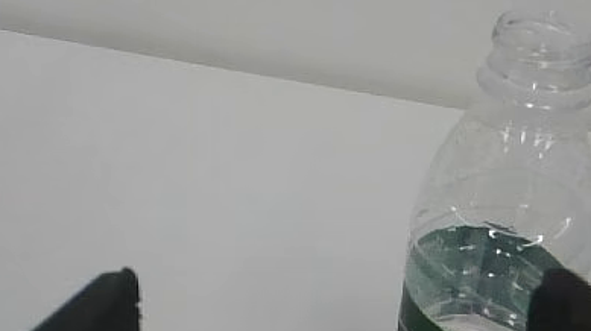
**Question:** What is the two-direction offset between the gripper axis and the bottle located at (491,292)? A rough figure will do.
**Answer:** right 49 millimeters; down 60 millimeters

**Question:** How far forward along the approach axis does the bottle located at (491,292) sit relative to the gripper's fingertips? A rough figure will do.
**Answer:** 82 millimeters

